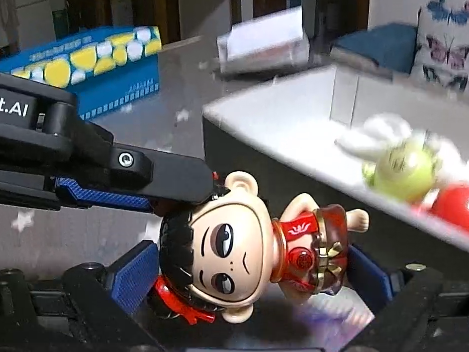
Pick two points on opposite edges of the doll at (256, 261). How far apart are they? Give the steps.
Real size ≈ 7.1 cm
Edges: (160, 230), (339, 288)
Size in the image = sqrt((339 - 160)^2 + (288 - 230)^2) = 188 px
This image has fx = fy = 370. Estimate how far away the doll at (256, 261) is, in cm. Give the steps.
Distance = focal length * real size / size in the image = 370 * 7.1 / 188 = 14.0 cm
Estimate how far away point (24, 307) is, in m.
0.07
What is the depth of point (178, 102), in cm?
50.1
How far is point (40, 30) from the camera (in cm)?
359.0
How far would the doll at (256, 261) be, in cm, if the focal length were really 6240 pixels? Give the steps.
Distance = focal length * real size / size in the image = 6240 * 7.1 / 188 = 235.7 cm
